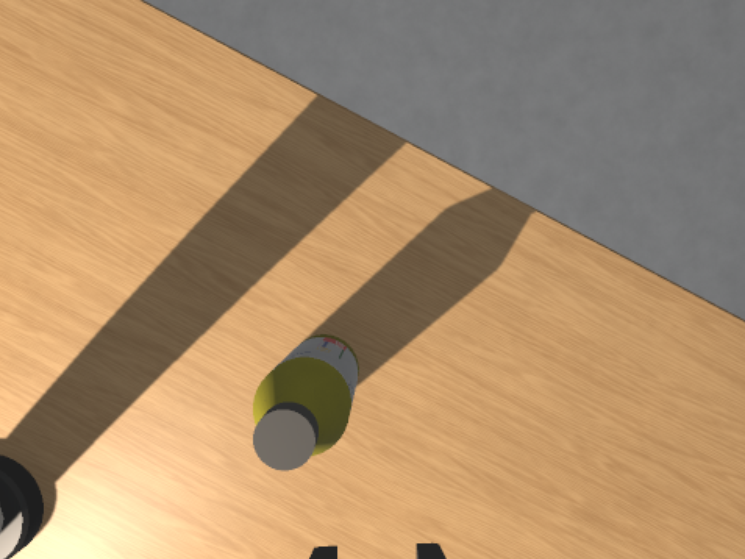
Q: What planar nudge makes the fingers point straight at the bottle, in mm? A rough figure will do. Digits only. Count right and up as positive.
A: -35, 1
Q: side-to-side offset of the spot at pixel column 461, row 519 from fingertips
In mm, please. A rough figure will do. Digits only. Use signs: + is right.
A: 74
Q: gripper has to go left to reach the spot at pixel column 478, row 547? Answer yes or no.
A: no
